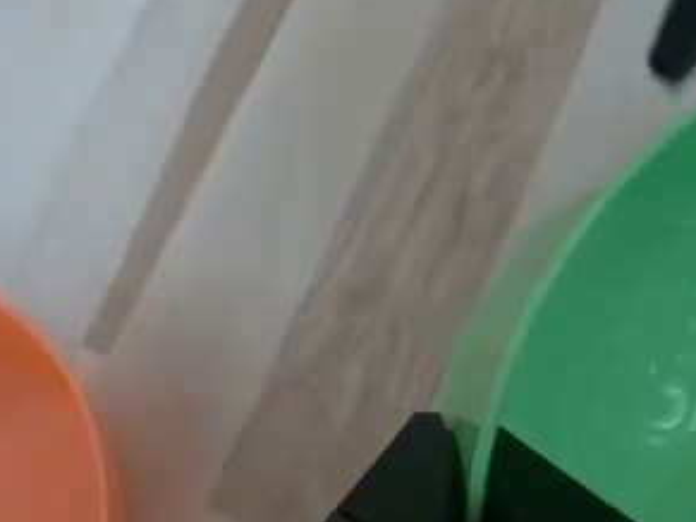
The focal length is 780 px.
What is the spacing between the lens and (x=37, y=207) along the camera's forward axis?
0.787 feet

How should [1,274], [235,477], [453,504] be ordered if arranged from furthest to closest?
[1,274], [235,477], [453,504]

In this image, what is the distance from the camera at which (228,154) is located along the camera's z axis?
24.1cm

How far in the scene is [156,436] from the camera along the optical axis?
216mm

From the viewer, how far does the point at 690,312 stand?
133 millimetres

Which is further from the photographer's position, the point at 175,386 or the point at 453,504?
the point at 175,386

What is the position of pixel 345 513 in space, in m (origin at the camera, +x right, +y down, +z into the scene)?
(0.000, 0.024, 0.074)

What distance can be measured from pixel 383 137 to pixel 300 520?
0.115 metres

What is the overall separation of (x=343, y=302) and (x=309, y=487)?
2.07 inches

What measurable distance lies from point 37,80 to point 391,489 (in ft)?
0.716

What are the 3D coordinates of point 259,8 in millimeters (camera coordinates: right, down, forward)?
(-28, -81, 256)

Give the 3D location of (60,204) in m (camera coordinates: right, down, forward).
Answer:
(-0.086, -0.017, 0.240)

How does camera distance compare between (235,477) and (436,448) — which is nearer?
(436,448)

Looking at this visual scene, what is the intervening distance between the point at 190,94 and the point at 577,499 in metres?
0.201

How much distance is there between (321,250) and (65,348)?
3.11 inches

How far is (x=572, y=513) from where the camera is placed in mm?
73

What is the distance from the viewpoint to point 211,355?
222 millimetres

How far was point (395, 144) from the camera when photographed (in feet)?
0.783

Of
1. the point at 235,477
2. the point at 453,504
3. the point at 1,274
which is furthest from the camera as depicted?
the point at 1,274

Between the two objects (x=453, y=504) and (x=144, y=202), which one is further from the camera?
(x=144, y=202)

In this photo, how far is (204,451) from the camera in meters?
0.214

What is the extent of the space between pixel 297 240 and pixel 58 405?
81mm

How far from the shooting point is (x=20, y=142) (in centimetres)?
24.7
